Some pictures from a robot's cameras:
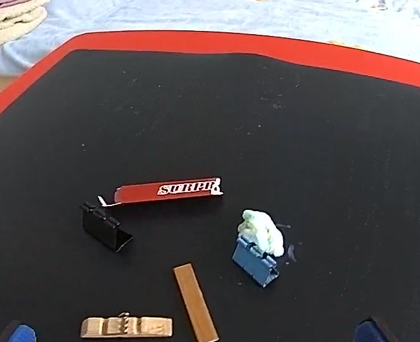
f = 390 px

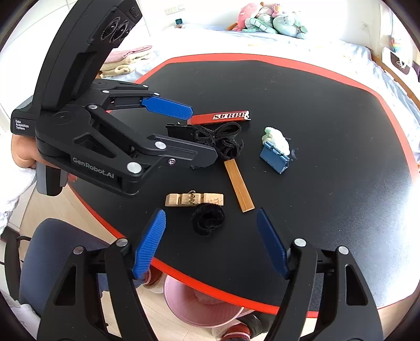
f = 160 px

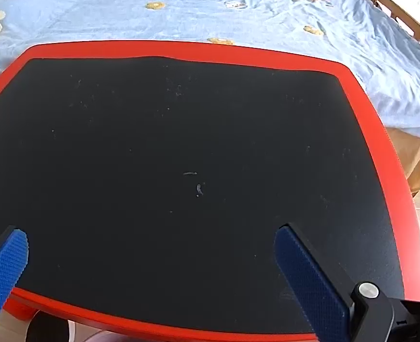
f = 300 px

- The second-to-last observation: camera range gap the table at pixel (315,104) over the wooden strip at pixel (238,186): 0.056 meters
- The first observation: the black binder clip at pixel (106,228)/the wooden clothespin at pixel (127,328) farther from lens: The black binder clip
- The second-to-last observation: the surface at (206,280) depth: 0.114 meters
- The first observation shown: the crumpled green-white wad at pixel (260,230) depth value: 0.258 meters
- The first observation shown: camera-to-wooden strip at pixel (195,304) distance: 0.234 meters
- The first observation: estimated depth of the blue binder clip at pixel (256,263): 0.244 meters
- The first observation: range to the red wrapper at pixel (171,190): 0.299 meters
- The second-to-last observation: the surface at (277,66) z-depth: 0.305 meters
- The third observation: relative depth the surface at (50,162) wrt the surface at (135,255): 0.064 meters
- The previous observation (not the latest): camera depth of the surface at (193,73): 0.335 meters
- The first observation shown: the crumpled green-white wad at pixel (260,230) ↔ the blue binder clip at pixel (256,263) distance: 0.024 meters
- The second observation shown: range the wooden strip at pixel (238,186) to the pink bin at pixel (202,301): 0.496 meters
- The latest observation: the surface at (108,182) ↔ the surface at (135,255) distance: 0.101 meters
